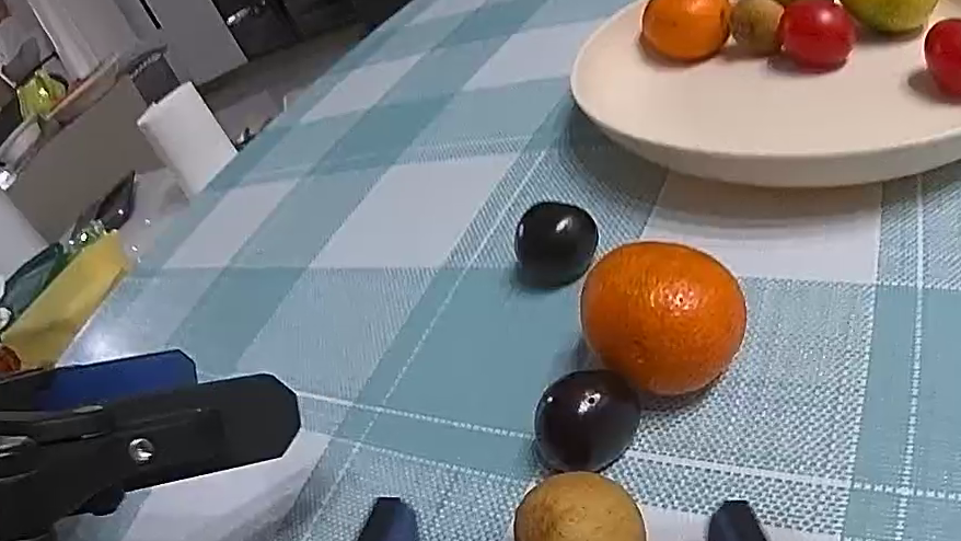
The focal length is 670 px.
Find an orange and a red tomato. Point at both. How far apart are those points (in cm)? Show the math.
Orange: at (664, 314), depth ≈ 14.5 cm
Red tomato: at (956, 48), depth ≈ 19.1 cm
Offset across the image ≈ 15.5 cm
Depth offset = 19.1 − 14.5 = 4.6 cm
Straight-line distance = √(offset across the image² + depth offset²) = √(15.5² + 4.6²) = 16.2 cm
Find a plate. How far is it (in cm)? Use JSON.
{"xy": [737, 117], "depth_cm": 24.0}
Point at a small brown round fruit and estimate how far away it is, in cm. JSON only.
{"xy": [579, 522], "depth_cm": 12.5}
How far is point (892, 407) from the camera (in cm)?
14.4
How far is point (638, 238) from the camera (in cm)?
21.6
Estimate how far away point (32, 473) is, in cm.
8.4
